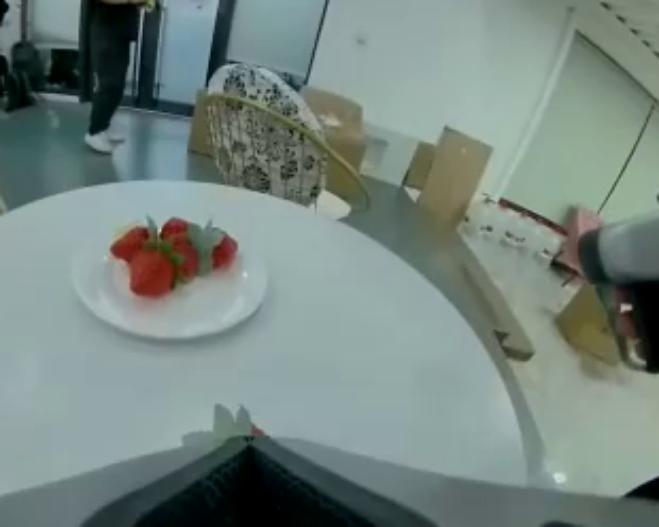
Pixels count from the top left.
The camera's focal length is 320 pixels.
> closer to camera: the strawberry near (151, 273) or pixel (417, 245)?
The strawberry near (151, 273)
> how far away is the plate near (115, 309) from the camera in this shot
Measure in m.
0.175 metres
> How far does pixel (358, 35) lie from the point of view of this shot? Measure in m.
2.678 metres
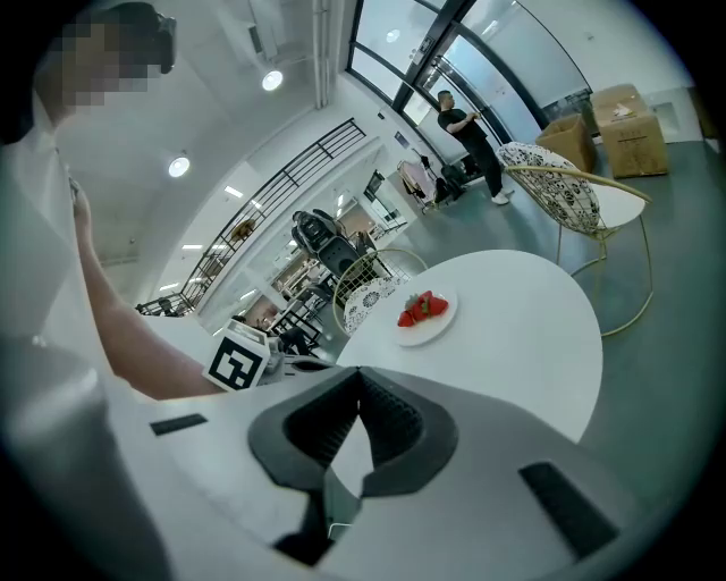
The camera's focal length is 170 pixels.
> closer to camera: pixel (515, 304) or the plate near (437, 328)?
Pixel (515, 304)
> how far away is pixel (466, 182) from the camera in this shot
Measure in m.
3.201 metres
> How far does pixel (407, 296) lie from the point of view of this shot? Measure in m.
0.428 metres
